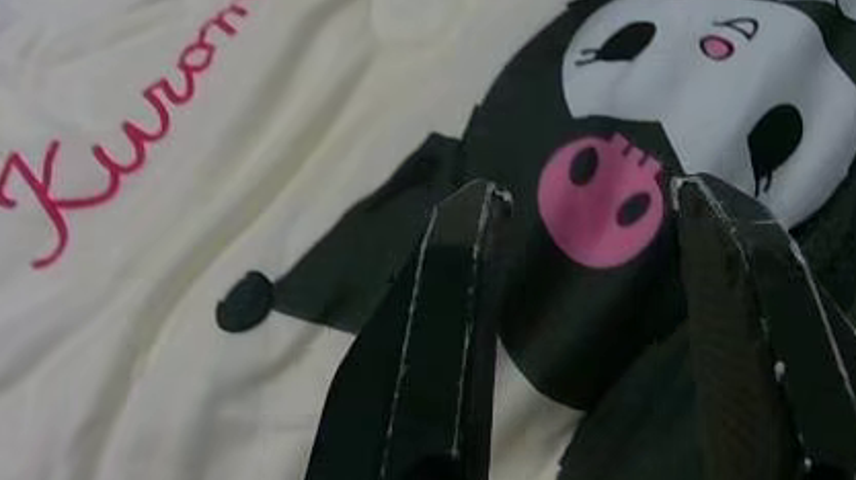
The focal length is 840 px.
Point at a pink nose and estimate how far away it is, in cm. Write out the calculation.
Position in the image: (600, 195)
Edge pixels: (601, 140), (601, 267)
Size in the image = 267 - 140 = 127 px
Physical size ≈ 3.8 cm
Distance from the camera = focal length · physical size / size in the image = 840 · 3.8 / 127 = 25.1 cm
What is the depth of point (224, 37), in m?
0.325
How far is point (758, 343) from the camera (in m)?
0.077
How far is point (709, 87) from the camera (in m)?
0.256
